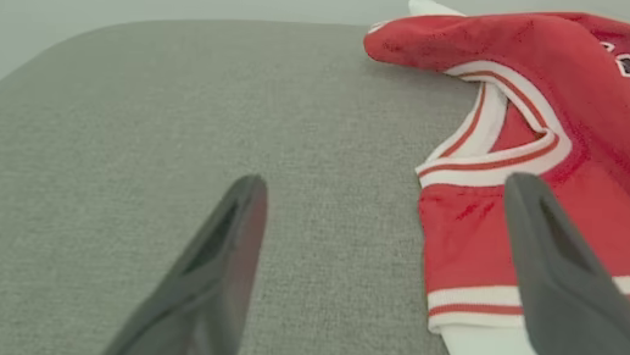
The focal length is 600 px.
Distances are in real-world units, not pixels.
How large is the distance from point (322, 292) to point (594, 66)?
173 millimetres

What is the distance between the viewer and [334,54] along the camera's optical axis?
43.0 cm

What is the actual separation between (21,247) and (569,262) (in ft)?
0.86

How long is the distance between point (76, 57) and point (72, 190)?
192 mm

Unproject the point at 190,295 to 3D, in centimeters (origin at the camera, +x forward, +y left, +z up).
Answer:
(8.5, 1.7, -1.6)

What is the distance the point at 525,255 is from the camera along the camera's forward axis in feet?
0.33

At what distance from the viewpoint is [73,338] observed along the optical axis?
24.0cm

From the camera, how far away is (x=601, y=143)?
0.28m

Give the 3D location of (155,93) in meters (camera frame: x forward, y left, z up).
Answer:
(0.396, 0.102, 0.055)

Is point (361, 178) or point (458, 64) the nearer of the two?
point (361, 178)

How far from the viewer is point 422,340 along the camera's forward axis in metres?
0.23

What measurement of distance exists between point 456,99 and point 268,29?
0.621 ft

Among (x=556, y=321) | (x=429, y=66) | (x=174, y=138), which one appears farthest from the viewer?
(x=429, y=66)

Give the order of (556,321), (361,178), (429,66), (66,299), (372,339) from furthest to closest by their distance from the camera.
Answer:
(429,66) > (361,178) > (66,299) > (372,339) > (556,321)

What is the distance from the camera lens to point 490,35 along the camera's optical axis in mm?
336

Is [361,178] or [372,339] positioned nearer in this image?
[372,339]

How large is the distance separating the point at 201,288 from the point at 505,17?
29.4cm

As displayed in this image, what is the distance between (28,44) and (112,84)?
39.0 centimetres

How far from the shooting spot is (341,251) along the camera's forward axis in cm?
26.3

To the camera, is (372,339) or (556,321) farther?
(372,339)

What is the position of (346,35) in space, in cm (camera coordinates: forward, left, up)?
(45.9, -2.5, 11.0)

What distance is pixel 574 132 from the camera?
0.956 feet

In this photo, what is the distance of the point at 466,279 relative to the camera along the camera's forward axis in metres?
0.24
